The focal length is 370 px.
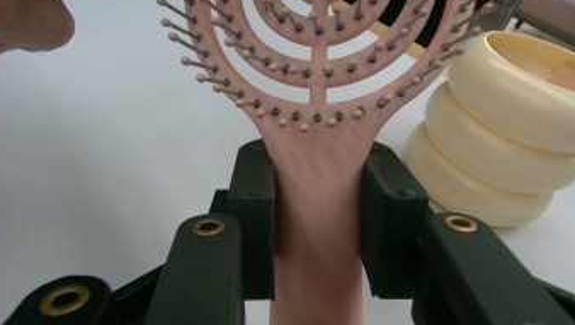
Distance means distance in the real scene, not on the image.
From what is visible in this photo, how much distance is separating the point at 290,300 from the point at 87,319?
0.164 feet

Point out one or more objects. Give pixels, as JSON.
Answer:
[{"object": "pink hairbrush", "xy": [317, 102]}]

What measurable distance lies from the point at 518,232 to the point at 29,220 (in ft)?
0.975

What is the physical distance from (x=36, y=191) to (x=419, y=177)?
0.765ft

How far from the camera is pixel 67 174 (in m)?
0.209

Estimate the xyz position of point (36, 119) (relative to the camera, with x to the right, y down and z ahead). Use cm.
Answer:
(-16.1, -2.7, 23.6)

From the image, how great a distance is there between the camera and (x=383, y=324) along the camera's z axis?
180mm

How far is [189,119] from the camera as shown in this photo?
0.885 feet

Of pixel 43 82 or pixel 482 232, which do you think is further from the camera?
pixel 43 82

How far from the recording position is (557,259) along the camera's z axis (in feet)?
0.785

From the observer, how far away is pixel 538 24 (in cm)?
284.6

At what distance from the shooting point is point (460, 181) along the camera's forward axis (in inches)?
9.17

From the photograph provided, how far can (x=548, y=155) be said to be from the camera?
0.682 ft

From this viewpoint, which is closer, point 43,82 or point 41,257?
point 41,257

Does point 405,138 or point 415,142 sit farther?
point 405,138

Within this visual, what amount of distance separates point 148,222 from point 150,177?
0.111 feet

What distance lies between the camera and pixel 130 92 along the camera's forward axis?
0.914ft

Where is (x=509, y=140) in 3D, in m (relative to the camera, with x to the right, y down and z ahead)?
(0.124, -0.012, 0.207)
